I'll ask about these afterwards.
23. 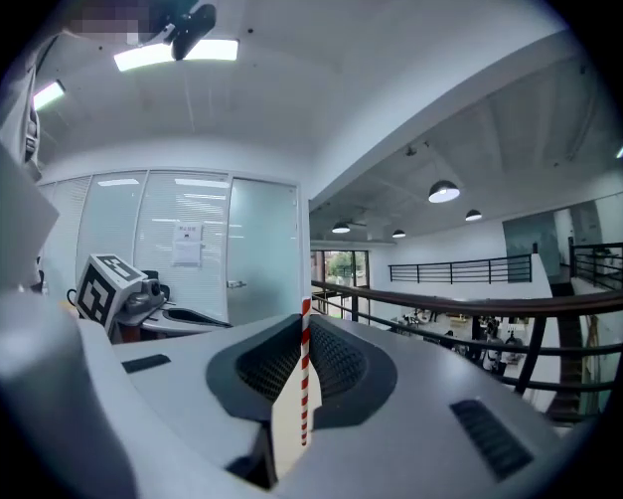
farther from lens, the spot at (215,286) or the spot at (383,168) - the spot at (383,168)
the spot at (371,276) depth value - 7.1 m
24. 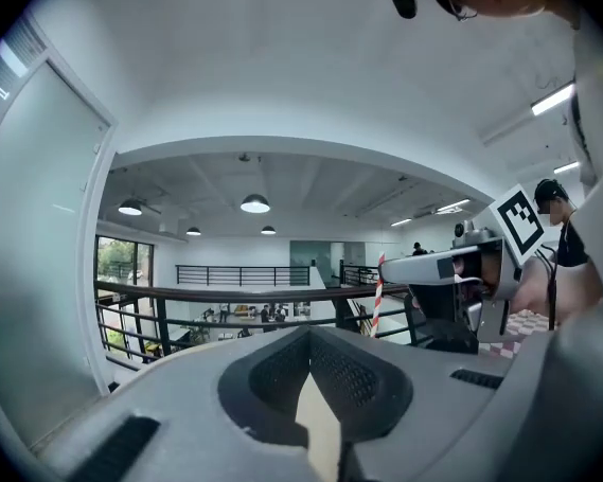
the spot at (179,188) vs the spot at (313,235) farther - the spot at (313,235)
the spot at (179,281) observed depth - 6.3 m
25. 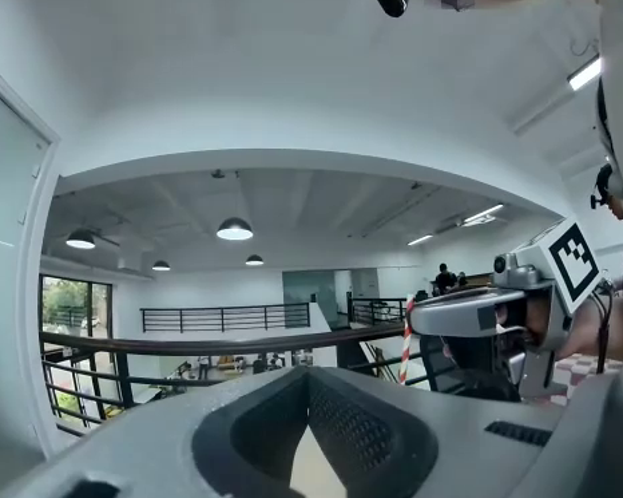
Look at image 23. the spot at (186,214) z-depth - 1.4 m
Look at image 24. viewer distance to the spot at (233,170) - 3.8 m
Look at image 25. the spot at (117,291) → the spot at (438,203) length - 10.0 m
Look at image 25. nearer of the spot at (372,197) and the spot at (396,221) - the spot at (372,197)
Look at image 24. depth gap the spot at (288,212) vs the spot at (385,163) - 5.6 m
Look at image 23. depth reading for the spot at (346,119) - 1.3 m
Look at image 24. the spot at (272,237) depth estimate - 7.0 m
